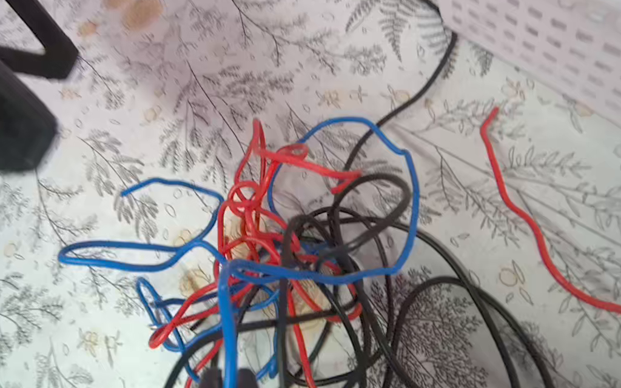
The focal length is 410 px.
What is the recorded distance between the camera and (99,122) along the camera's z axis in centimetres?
28.6

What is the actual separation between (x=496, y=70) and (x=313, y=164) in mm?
119

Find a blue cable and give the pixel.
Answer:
(228, 313)

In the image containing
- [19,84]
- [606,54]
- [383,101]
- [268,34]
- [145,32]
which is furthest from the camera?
[145,32]

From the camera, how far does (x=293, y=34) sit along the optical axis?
290mm

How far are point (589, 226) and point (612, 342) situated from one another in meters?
0.048

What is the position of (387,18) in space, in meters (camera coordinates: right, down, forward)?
(0.049, -0.112, 0.284)

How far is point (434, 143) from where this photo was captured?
0.245 m

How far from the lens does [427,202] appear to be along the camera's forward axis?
23.4cm

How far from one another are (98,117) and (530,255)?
0.935ft

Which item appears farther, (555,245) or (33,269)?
(33,269)

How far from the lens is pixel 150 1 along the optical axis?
0.329 metres

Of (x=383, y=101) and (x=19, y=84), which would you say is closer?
(x=19, y=84)

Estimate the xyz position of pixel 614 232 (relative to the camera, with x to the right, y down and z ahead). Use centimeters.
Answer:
(13.4, 1.5, 21.9)

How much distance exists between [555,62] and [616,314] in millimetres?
108

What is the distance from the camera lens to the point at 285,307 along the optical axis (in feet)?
0.608

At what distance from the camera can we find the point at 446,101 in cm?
25.5

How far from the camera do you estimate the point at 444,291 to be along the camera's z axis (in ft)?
0.710
